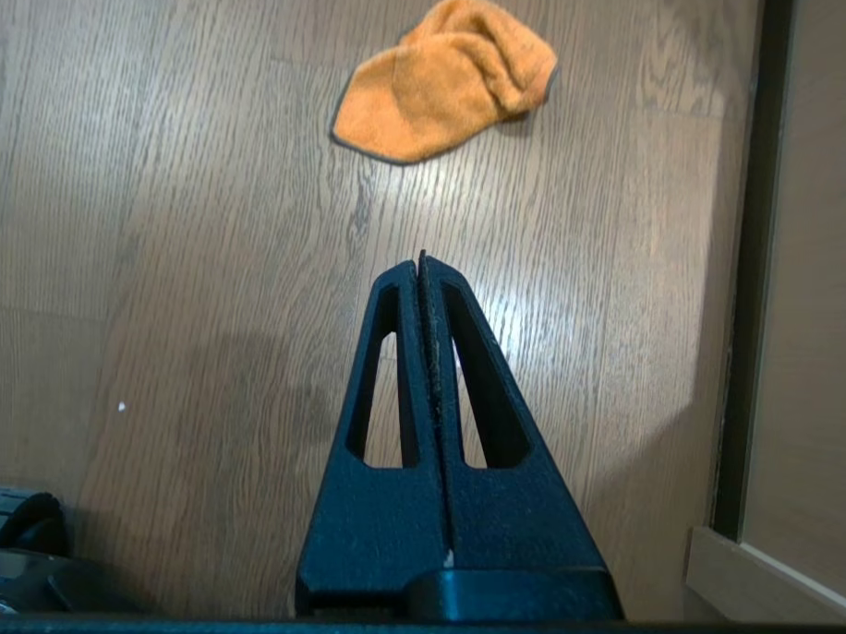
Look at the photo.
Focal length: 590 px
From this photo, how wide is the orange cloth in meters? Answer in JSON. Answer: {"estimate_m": 0.118}
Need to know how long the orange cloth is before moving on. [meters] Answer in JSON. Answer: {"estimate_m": 0.199}
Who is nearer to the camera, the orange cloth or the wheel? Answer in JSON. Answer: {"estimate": "wheel"}
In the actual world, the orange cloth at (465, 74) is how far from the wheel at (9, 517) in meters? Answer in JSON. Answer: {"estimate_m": 0.577}
